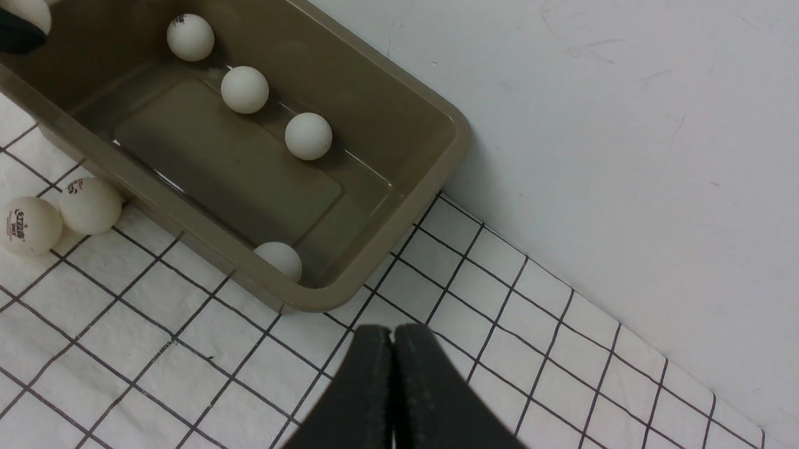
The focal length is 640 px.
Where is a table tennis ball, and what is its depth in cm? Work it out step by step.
Pixel: (29, 219)
Edges: (6, 205), (50, 248)
Size in the image = sqrt((50 - 6)^2 + (248 - 205)^2) = 62 px
True size ≈ 3.8 cm
Depth = focal length * true size / size in the image = 640 * 3.8 / 62 = 39.2 cm
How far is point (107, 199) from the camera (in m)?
0.441
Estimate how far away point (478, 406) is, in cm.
8.6
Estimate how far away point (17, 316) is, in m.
0.411
